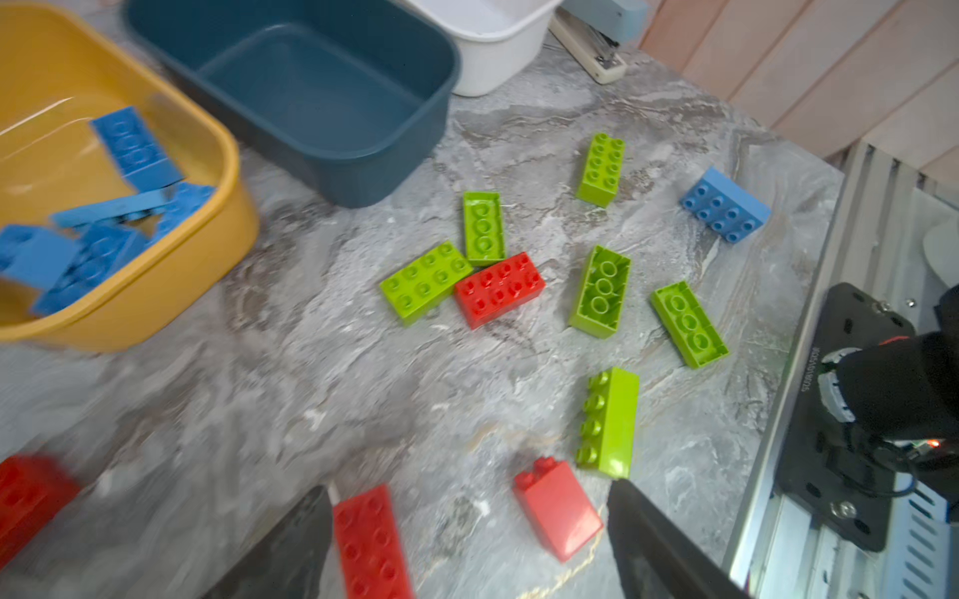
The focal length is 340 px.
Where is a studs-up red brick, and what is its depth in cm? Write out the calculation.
Position in the image: (564, 518)
Endpoints: (531, 522), (583, 491)
Apparent span = sqrt((583 - 531)**2 + (522 - 491)**2) = 61 px
Actual span ~ 3.5 cm
Depth = focal length * actual span / apparent span = 340 * 3.5 / 61 = 19.5 cm
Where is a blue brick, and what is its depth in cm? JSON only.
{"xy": [717, 200], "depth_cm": 30.4}
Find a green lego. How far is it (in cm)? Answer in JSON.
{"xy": [677, 306], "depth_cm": 27.9}
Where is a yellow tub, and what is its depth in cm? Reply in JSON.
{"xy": [71, 78], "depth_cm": 27.5}
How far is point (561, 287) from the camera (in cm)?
28.2
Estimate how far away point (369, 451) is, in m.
0.22
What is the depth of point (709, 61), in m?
0.44
